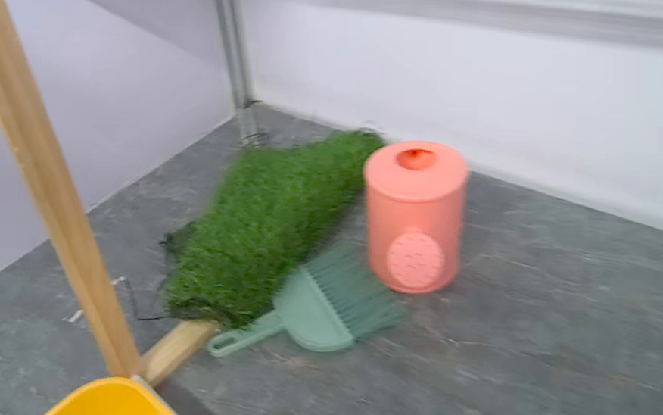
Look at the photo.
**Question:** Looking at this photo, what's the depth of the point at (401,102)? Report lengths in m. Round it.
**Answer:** 0.76 metres

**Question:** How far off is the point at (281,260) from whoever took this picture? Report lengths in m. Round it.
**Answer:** 0.56 metres

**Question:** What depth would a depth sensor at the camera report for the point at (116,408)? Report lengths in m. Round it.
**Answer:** 0.42 metres

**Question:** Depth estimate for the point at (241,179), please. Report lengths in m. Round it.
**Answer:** 0.68 metres

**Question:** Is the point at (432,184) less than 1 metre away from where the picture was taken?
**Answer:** yes

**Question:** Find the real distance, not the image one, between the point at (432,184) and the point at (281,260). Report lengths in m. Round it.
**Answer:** 0.18 metres

